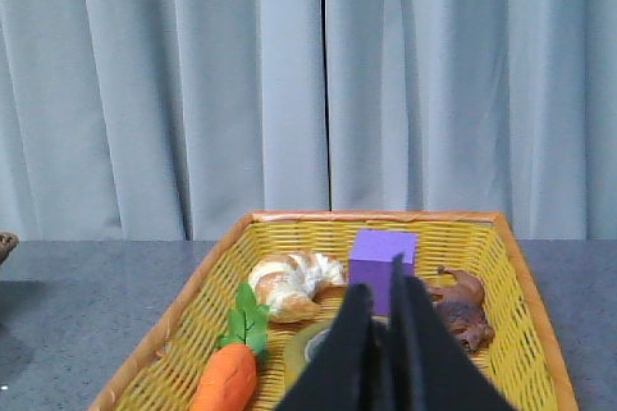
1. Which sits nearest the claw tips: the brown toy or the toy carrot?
the toy carrot
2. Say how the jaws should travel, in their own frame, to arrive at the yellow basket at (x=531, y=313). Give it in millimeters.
right: 114 mm; down: 207 mm; forward: 309 mm
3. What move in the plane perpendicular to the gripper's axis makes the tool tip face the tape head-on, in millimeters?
left: 56 mm; down: 218 mm
